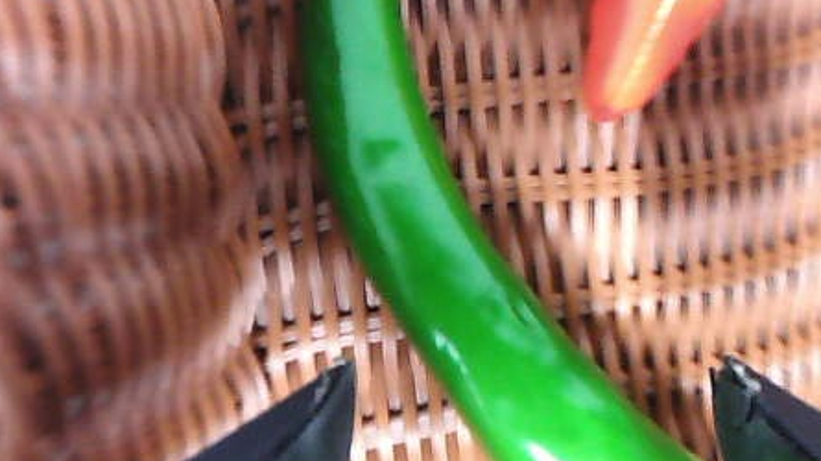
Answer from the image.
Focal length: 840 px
Q: Forward distance along the gripper's pointing direction, fingertips to the basket at pixel (100,144)?
A: 0.8 centimeters
Q: In the end effector's frame, what is the left/right and up/down move toward the glossy green pepper at pixel (469,310)?
A: Left: 1.2 centimeters; up: 0.6 centimeters
Q: Still short of the glossy green pepper at pixel (469,310) after the jaws advance 3 centimeters straight ahead? Reply YES or NO.
A: NO
Q: Compute the lateral displacement of the basket at pixel (100,144) from the center of the fingertips.
A: Left: 6.6 centimeters
Q: Would the jaws have to travel up or down in the wrist-cam image to be aimed directly at the basket at pixel (100,144)?
A: Up
